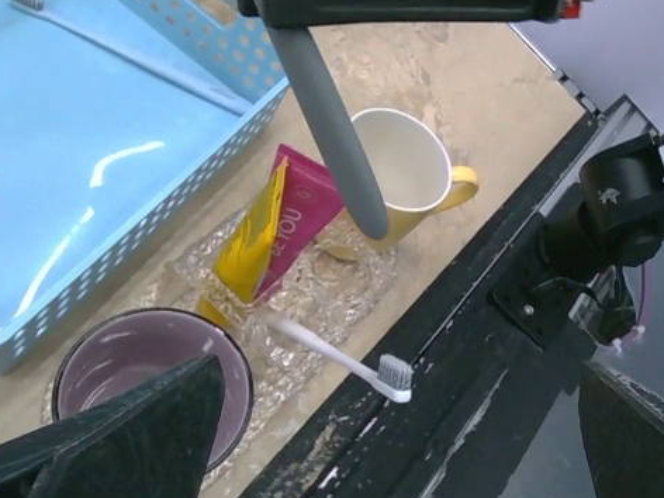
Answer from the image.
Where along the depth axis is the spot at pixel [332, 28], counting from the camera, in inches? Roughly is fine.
23
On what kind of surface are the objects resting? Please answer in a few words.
A worn, beige tabletop
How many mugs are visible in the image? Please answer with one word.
One
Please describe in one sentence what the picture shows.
A robot's gripper is positioned above a worn surface holding a yellow mug, a purple bowl, a pink tube and a yellow tube, toothbrushes, clear bubble wrap and a light blue plastic basket.
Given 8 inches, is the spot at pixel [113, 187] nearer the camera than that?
no
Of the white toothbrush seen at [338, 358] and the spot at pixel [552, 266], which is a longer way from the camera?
spot at pixel [552, 266]
